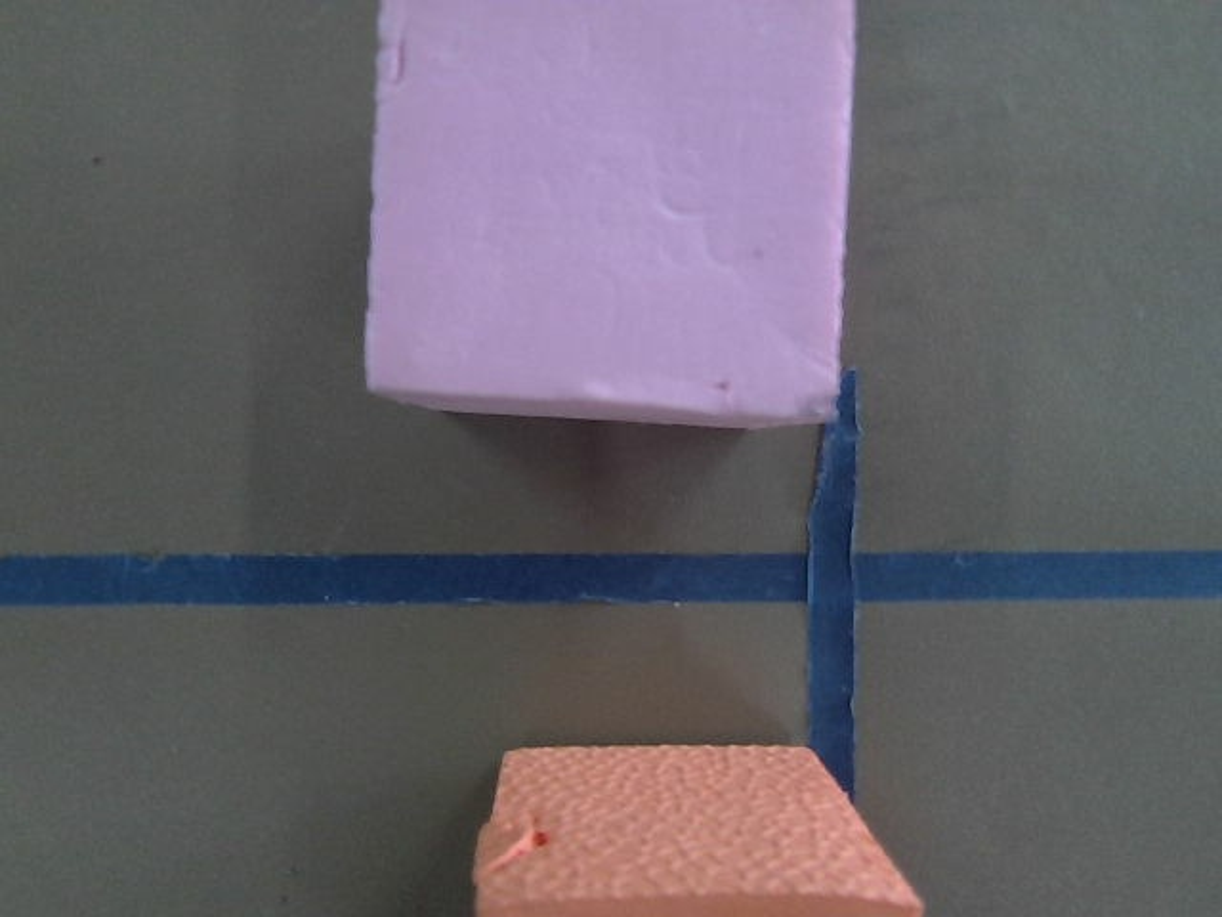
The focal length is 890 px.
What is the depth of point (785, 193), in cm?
11.6
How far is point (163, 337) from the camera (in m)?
0.171
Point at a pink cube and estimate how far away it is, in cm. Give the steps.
Pixel: (613, 176)
Edge pixels: (374, 197), (845, 215)
Span in the image = √((845 - 374)² + (215 - 197)²) = 471 px
Actual span ≈ 6.1 cm
Depth = focal length · actual span / span in the image = 890 · 6.1 / 471 = 11.5 cm
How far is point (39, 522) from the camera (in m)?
0.170
